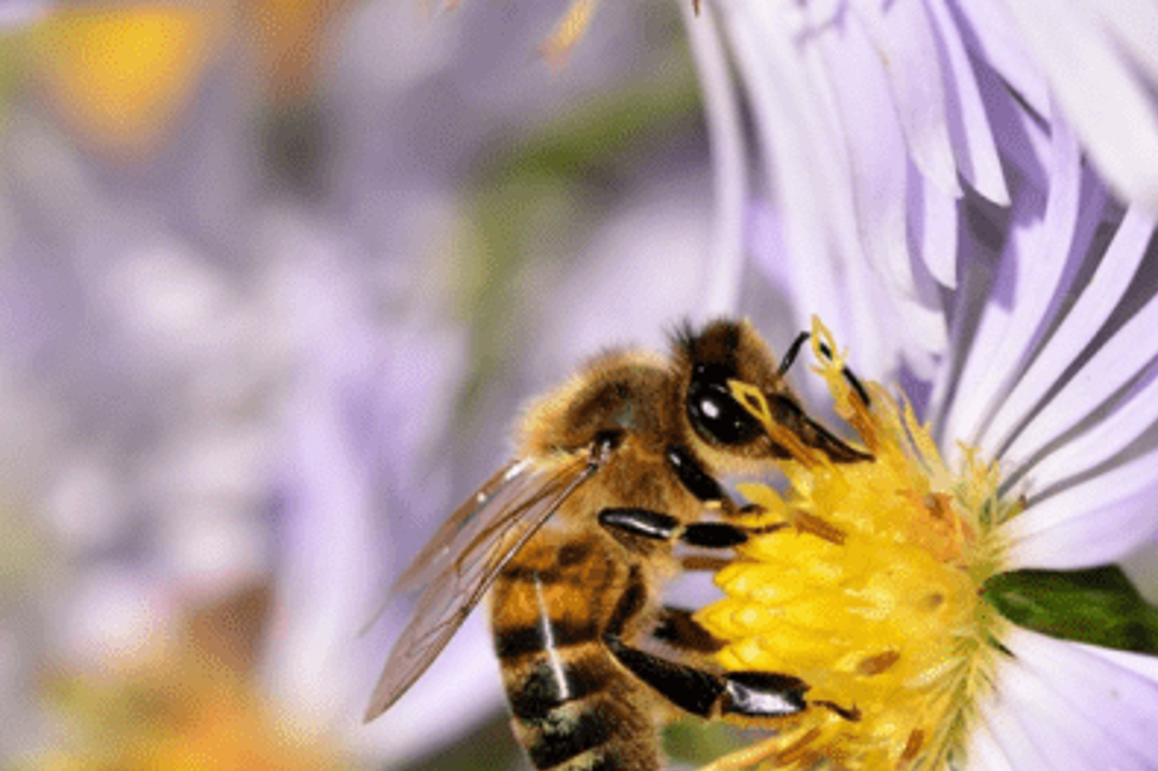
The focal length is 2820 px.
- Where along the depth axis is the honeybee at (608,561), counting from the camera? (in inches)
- 2.8 inches
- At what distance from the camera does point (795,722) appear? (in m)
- 0.069 meters
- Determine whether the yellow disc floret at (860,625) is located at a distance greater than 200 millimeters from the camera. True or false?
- False
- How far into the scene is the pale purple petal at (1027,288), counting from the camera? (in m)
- 0.066 meters
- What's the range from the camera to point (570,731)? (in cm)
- 6.9 centimeters
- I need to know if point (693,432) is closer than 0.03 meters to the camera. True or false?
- False
